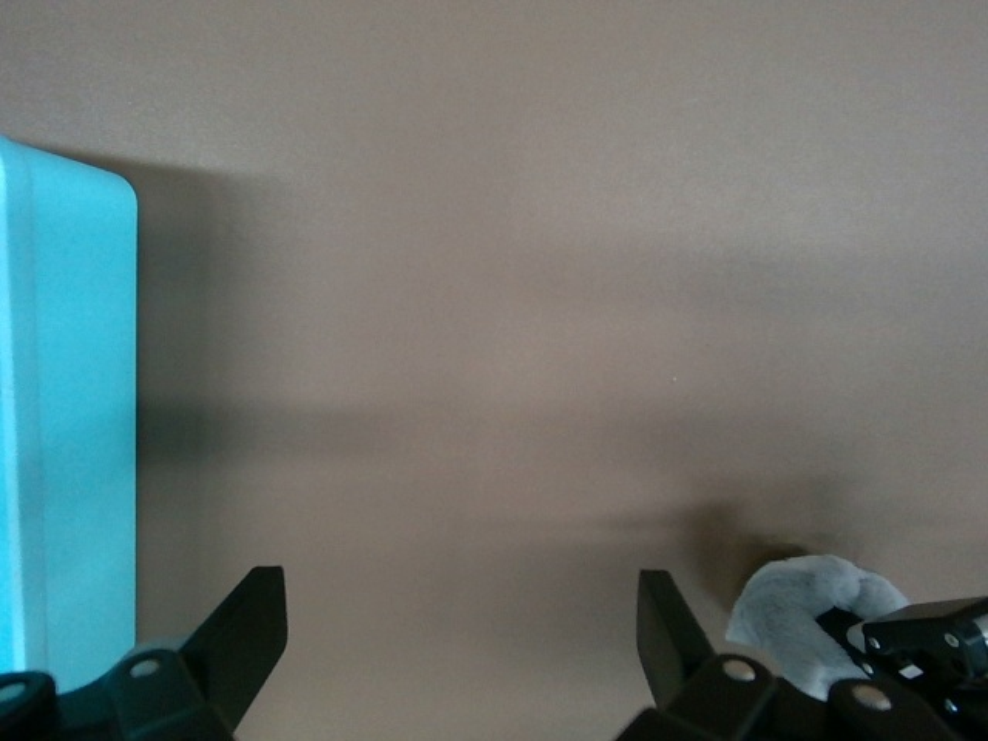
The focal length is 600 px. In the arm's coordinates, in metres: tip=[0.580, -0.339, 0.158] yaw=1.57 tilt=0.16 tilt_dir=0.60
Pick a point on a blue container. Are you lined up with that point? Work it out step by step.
Blue container: at (67, 212)
Going straight down, the gripper lands at: (452, 428)
Offset right in the image ≈ -0.139 m
Offset up in the image ≈ 0.112 m
Image right, in the arm's axes = (cos(yaw), sin(yaw)) = (cos(1.57), sin(1.57)) = (0.001, 1.000)
Image up, in the arm's axes = (-sin(yaw), cos(yaw)) = (-1.000, 0.001)
Move = offset right · image right + offset up · image up = -0.139 · (0.001, 1.000) + 0.112 · (-1.000, 0.001) = (-0.112, -0.139) m
Goal = tip + move = (0.580, -0.339) + (-0.112, -0.139) = (0.468, -0.478) m
Distance to move = √((-0.112)² + (-0.139)²) = 0.179 m
Lined up (within 0.02 m)? 0.179 ≥ 0.02, so no
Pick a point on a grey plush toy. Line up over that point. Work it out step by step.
Grey plush toy: at (777, 610)
Going straight down, the gripper lands at: (452, 428)
Offset right in the image ≈ 0.173 m
Offset up in the image ≈ -0.101 m
Image right, in the arm's axes = (cos(yaw), sin(yaw)) = (cos(1.57), sin(1.57)) = (0.001, 1.000)
Image up, in the arm's axes = (-sin(yaw), cos(yaw)) = (-1.000, 0.001)
Move = offset right · image right + offset up · image up = 0.173 · (0.001, 1.000) + (-0.101) · (-1.000, 0.001) = (0.101, 0.173) m
Goal = tip + move = (0.580, -0.339) + (0.101, 0.173) = (0.681, -0.166) m
Distance to move = √(0.101² + 0.173²) = 0.200 m
Lined up before moving (within 0.02 m)? 0.200 ≥ 0.02, so no
